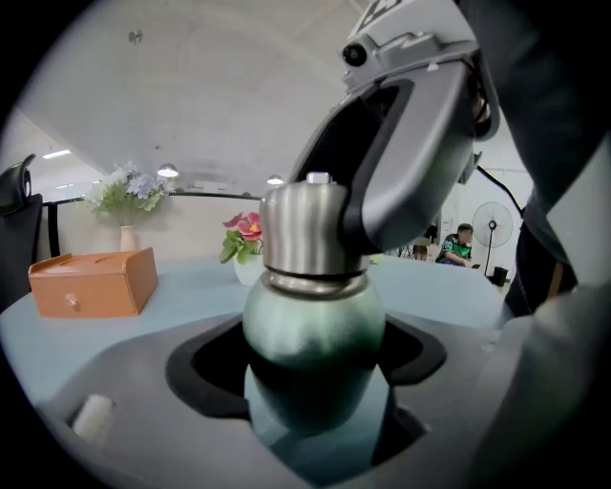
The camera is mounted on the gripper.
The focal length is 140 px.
[request] How far from the camera would you say the spot at <325, 265> is, in mm? Digits only.
[reply] 63
[request] How far from the camera would you say the travel cup at <312, 329> is, in mm? Digits only.
[reply] 62
[request] How far from the camera would you say the spot at <328, 201> is, in mm? Digits only.
[reply] 56
